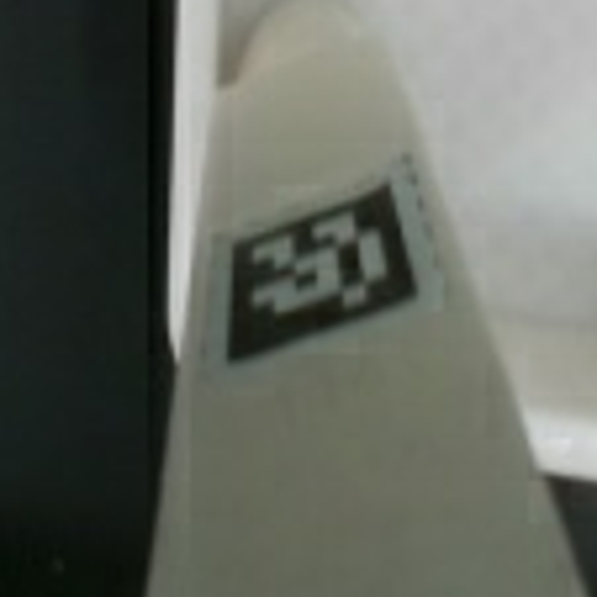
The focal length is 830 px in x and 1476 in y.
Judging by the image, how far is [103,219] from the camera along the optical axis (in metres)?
0.176

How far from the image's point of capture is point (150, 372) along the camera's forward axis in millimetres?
184

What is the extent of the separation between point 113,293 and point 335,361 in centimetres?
10.8

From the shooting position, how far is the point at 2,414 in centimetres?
18.5

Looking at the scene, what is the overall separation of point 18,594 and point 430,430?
148 millimetres

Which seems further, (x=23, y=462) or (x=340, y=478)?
(x=23, y=462)

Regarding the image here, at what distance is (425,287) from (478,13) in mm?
91

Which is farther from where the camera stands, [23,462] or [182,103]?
[23,462]

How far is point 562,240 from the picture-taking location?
0.179m

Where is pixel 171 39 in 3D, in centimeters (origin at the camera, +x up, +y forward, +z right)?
(3.0, 16.9, -2.6)

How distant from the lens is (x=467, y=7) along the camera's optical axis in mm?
168

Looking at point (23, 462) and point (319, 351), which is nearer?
point (319, 351)

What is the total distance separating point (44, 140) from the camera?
17.2 centimetres

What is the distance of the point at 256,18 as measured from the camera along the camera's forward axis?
0.549 ft

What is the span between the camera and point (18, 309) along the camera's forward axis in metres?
0.180

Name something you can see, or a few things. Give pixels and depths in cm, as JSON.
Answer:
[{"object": "leg", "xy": [346, 388], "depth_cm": 7.8}]

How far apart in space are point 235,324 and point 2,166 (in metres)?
0.102

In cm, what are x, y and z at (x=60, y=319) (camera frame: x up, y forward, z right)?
(-0.3, 18.1, -5.2)
